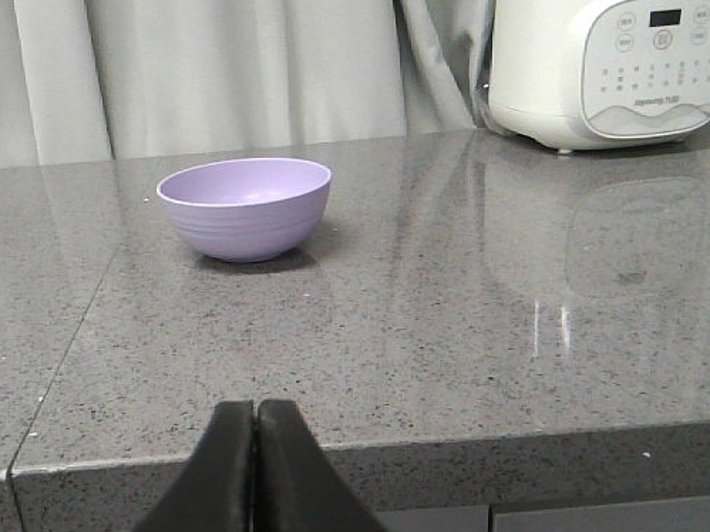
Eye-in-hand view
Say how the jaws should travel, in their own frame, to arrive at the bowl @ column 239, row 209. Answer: 0.008 m left, 0.059 m down and 0.362 m forward
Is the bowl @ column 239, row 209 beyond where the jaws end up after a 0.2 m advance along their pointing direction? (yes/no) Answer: yes
